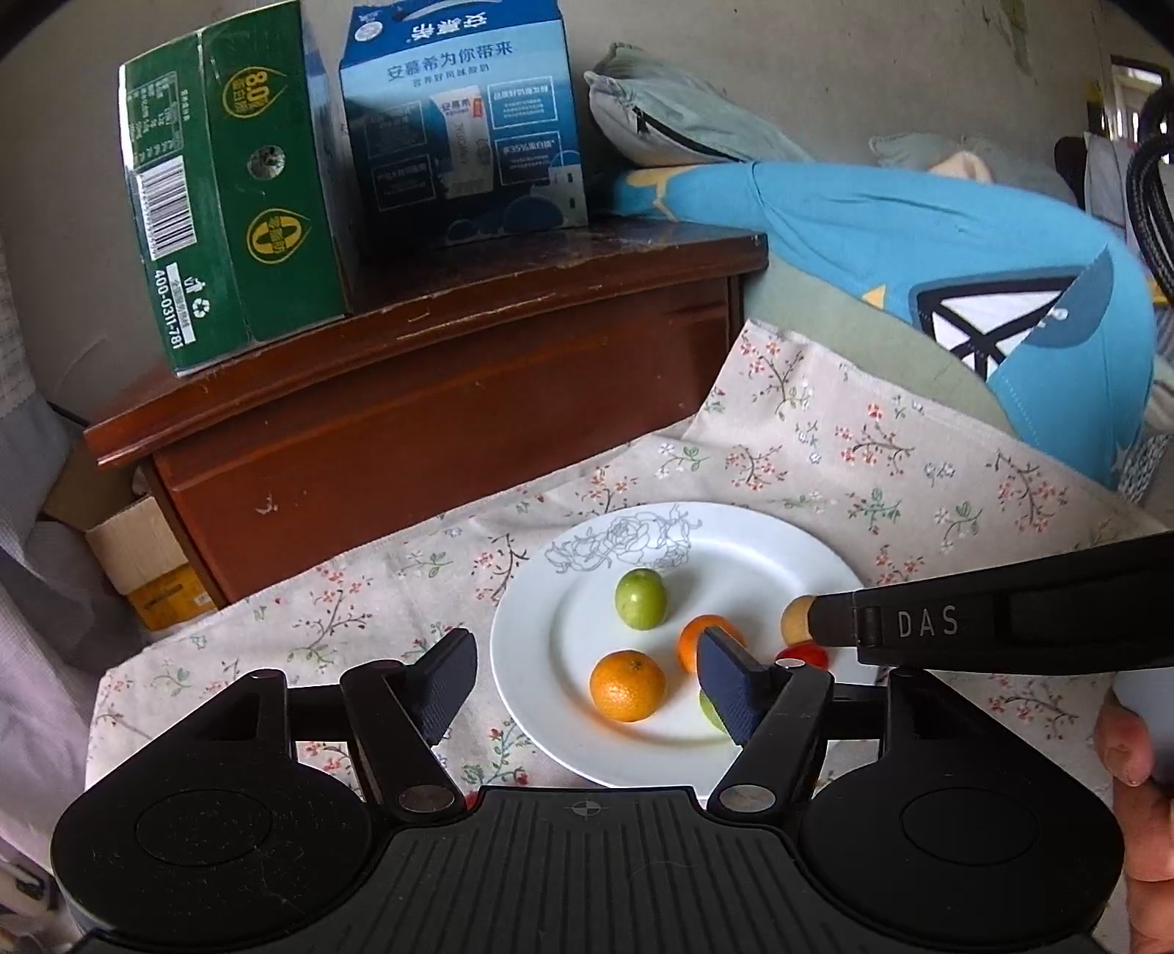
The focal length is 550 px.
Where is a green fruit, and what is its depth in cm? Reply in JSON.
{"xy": [642, 601], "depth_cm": 27.8}
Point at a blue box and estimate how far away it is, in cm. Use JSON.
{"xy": [458, 100], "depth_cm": 42.0}
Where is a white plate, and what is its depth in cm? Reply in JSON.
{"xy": [739, 564], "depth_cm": 32.3}
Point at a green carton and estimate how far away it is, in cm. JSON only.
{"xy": [218, 111], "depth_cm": 17.8}
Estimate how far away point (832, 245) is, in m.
0.324
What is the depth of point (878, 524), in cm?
34.0
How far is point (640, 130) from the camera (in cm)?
41.1
